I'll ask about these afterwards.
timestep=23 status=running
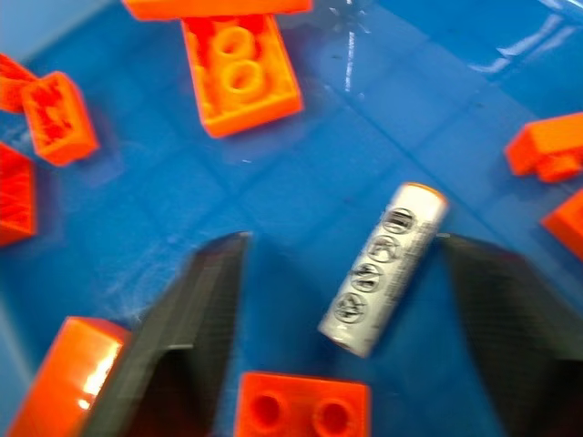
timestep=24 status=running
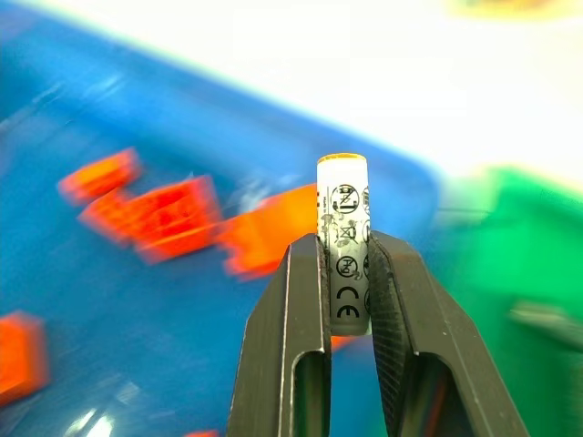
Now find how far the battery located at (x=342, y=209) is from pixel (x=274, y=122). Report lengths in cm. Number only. 13.9
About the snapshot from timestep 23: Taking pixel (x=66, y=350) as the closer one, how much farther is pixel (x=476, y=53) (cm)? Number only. 3.5
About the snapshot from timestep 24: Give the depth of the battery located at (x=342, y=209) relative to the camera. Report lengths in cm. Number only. 9.3
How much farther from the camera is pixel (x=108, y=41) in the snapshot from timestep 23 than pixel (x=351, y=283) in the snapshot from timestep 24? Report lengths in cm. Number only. 6.5
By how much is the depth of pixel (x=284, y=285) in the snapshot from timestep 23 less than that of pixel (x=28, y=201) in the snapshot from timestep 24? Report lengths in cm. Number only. 8.4
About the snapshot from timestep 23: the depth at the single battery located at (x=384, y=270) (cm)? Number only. 9.5
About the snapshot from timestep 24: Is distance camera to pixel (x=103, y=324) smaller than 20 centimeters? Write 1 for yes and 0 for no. 1
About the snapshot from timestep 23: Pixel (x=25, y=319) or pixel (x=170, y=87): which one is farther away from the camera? pixel (x=170, y=87)
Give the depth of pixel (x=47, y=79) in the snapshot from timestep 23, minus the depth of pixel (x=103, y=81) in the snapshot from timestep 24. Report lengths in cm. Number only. -10.0
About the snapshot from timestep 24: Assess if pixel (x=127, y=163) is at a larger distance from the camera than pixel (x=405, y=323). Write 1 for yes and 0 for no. 1
